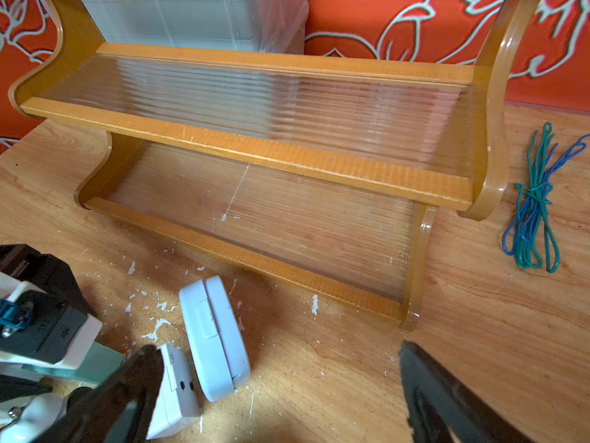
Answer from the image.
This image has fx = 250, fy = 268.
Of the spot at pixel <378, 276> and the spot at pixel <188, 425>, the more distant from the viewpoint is the spot at pixel <378, 276>.
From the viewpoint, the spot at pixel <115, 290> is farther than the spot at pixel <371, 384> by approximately 7 centimeters.
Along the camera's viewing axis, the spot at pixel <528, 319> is 27 centimeters out.
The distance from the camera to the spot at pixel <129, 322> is 30 centimeters.
